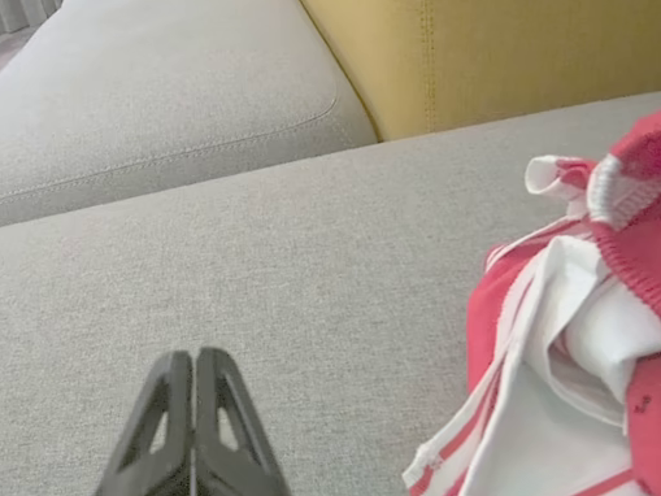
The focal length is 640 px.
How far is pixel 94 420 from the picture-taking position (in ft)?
0.86

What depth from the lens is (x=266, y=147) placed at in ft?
2.14

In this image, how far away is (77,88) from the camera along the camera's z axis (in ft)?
2.53

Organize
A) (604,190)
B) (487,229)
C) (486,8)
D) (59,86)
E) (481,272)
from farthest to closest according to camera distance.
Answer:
(59,86) > (486,8) > (487,229) > (481,272) > (604,190)

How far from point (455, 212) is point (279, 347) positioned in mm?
136

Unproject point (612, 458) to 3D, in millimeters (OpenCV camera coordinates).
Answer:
(88, 68, 219)

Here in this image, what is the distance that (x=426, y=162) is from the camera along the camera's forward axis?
0.44 metres

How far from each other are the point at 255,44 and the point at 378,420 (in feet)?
2.19

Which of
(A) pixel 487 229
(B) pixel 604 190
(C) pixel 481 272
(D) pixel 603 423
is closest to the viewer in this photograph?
(B) pixel 604 190

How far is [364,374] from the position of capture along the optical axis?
0.886 ft

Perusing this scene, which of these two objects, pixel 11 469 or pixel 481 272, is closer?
pixel 11 469

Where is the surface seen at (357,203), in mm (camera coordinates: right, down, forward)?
(14, -26, 396)

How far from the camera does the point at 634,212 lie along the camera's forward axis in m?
0.22

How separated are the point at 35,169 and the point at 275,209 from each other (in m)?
0.37

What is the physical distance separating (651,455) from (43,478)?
0.21 meters

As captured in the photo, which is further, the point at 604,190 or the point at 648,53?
the point at 648,53

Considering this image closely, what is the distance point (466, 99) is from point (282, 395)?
16.52 inches

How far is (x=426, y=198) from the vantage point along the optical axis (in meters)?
0.39

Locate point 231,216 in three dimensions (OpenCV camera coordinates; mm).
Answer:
(-63, -21, 411)

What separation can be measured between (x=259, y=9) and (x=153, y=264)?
0.72 meters

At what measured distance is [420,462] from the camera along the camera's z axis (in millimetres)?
197

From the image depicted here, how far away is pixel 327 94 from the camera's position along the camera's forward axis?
0.71 meters

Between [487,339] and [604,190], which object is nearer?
[604,190]
